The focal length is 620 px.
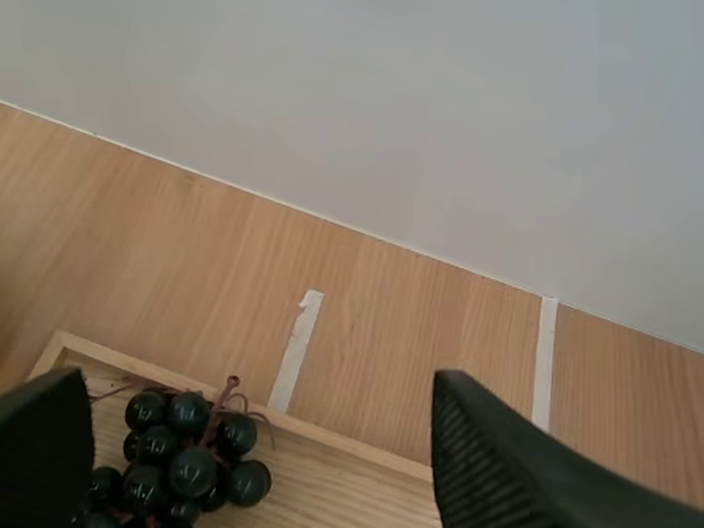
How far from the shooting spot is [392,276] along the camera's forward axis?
43.4 cm

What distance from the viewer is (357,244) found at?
44.0 centimetres

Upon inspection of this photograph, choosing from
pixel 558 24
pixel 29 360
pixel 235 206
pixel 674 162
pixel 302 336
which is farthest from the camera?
pixel 235 206

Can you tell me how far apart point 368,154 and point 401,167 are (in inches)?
0.87

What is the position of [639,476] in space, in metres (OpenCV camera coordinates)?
(0.183, 0.135, 0.403)

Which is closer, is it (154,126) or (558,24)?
(558,24)

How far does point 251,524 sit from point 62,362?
13.6 cm

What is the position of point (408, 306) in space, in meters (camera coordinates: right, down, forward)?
(0.038, 0.029, 0.425)

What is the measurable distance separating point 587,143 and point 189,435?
0.834ft

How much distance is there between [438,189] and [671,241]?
0.142 metres

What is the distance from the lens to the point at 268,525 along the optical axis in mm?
330

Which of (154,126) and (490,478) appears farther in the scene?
(154,126)

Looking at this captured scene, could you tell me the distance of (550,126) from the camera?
0.323 metres

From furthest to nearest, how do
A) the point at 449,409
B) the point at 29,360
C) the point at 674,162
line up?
1. the point at 29,360
2. the point at 674,162
3. the point at 449,409

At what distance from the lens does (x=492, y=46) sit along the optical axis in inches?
11.47

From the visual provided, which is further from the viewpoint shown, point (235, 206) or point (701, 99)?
point (235, 206)

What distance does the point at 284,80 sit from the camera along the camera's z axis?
342 mm

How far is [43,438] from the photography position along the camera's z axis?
9.8cm

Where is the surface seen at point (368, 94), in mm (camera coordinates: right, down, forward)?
(9, -94, 336)

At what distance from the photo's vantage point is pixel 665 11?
0.840 ft

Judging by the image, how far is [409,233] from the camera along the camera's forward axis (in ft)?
1.429

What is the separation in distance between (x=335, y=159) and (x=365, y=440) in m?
0.173

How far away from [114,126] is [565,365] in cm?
35.4
